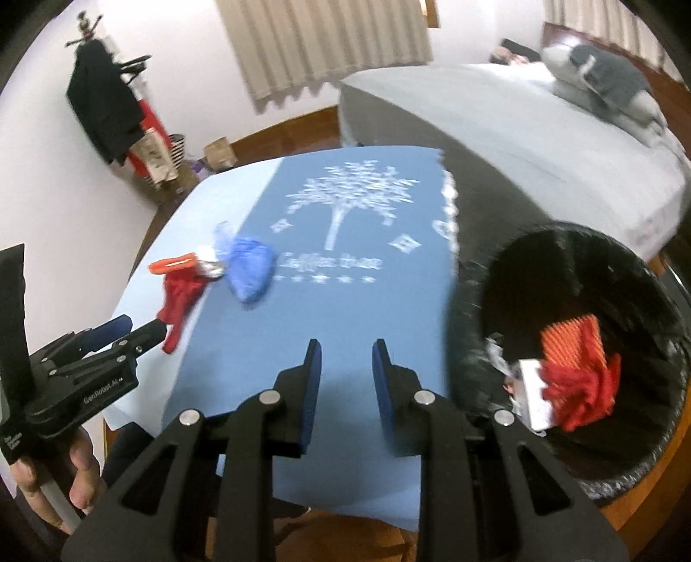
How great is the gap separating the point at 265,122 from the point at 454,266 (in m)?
2.20

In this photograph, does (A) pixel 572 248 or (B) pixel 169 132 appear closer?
(A) pixel 572 248

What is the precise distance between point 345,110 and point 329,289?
167.1 cm

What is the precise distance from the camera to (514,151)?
48.8 cm

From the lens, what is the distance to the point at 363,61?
1.57 meters

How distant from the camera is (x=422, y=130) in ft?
2.47

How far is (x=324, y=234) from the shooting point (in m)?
0.36

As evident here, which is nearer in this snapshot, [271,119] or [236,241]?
[236,241]

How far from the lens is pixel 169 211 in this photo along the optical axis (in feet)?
4.89

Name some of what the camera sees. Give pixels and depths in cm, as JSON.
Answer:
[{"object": "black-lined bin", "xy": [475, 311], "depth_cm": 21.8}]

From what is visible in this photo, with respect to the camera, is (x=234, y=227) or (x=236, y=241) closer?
(x=236, y=241)

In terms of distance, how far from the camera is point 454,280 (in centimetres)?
27.7

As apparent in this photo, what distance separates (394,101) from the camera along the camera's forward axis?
88.5cm

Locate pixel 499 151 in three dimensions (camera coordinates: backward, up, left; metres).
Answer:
(-0.510, 0.320, -0.371)

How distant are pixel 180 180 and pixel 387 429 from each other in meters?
1.95

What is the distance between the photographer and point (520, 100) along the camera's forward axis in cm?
73.3

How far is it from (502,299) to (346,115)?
66.69 inches

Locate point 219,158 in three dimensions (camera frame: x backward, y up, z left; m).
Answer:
(-1.829, 1.027, 1.058)
